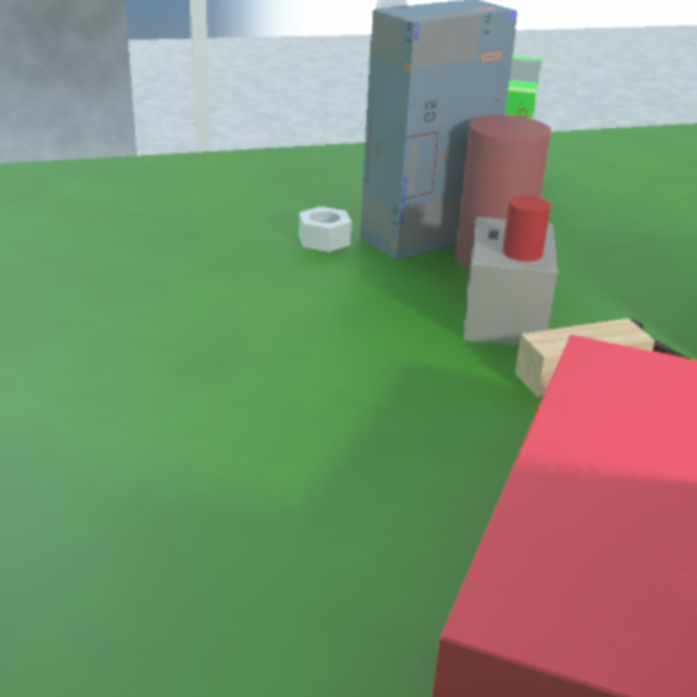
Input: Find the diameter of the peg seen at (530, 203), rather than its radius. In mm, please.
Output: ~23 millimeters.
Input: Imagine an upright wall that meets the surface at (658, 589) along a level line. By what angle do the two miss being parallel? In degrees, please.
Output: ~90 deg.
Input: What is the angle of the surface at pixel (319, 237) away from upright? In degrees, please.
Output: ~1 deg.
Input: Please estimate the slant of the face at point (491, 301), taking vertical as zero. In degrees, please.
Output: ~0 deg.
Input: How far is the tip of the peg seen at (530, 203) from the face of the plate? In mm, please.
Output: ~29 millimeters.
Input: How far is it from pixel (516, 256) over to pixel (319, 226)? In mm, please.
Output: ~157 millimeters.
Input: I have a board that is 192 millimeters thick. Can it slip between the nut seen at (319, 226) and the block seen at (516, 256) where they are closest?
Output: No.
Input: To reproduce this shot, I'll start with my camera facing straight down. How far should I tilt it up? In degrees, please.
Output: ~60 deg.
